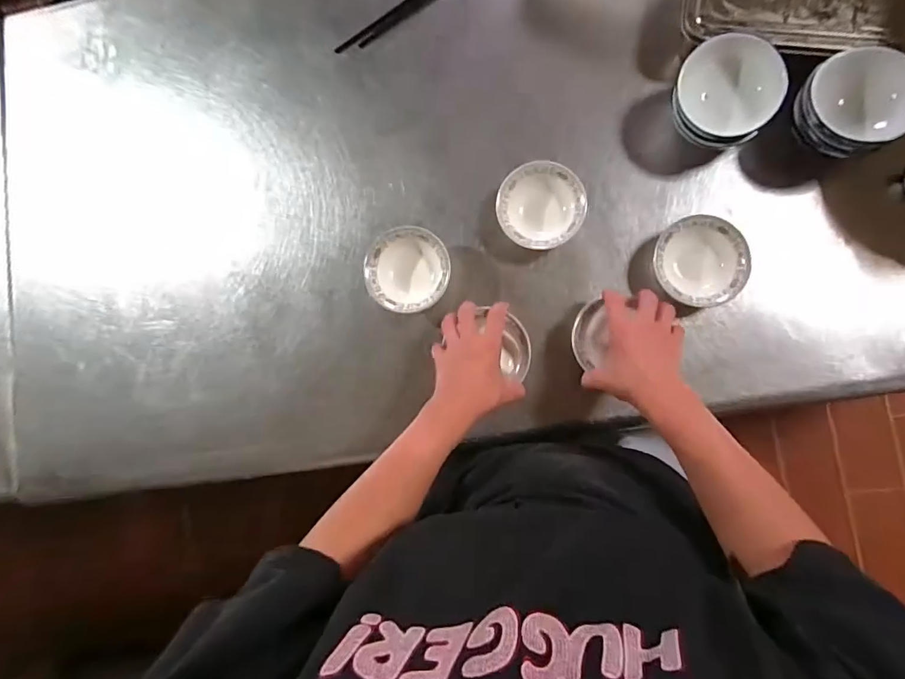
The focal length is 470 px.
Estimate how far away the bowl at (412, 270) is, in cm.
62.1
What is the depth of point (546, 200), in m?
0.590
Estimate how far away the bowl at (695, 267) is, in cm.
57.8
